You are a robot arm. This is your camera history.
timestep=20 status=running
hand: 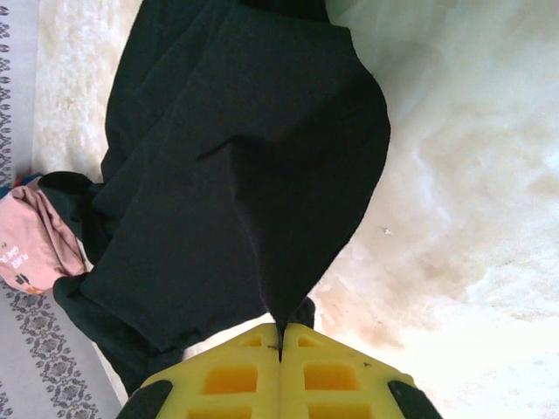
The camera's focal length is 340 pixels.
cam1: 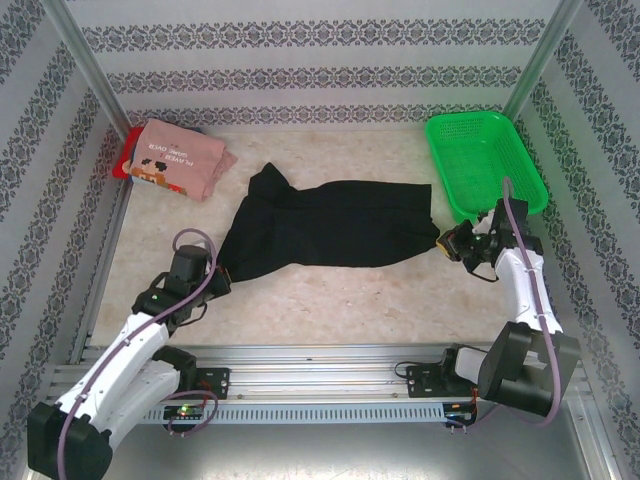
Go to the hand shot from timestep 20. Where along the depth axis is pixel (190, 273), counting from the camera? Depth: 13.4 in.
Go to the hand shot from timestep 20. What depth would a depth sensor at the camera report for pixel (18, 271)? Approximately 26.7 in.
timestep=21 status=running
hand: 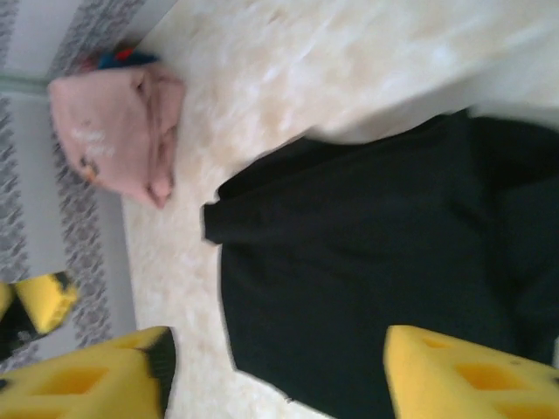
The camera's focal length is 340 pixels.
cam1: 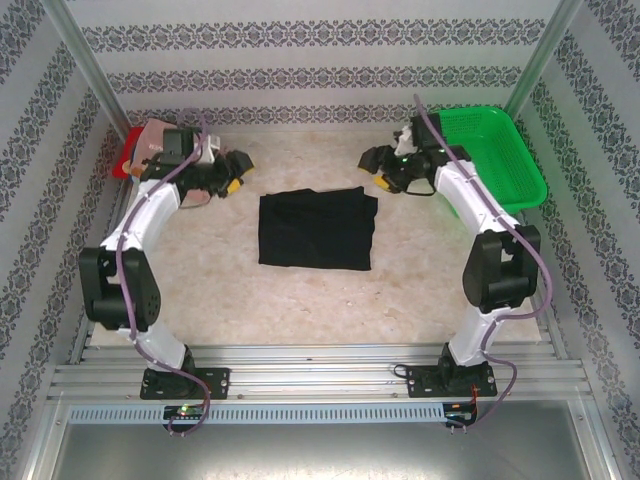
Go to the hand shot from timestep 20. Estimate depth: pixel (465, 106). It's roughly 6.3 in from the lens.
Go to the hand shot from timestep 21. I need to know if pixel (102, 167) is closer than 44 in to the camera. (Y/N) Y
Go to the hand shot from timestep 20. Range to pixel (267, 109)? Maybe 8.6 in.
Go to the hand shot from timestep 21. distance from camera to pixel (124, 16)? About 20.1 in.
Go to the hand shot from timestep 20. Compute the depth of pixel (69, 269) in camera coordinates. It's roughly 24.5 in from the lens.
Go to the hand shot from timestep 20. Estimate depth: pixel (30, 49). Roughly 19.9 in from the viewpoint.
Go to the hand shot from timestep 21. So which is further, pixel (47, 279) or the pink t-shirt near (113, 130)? The pink t-shirt near (113, 130) sits farther back.
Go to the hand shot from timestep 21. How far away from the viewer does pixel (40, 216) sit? Approximately 26.5 in.
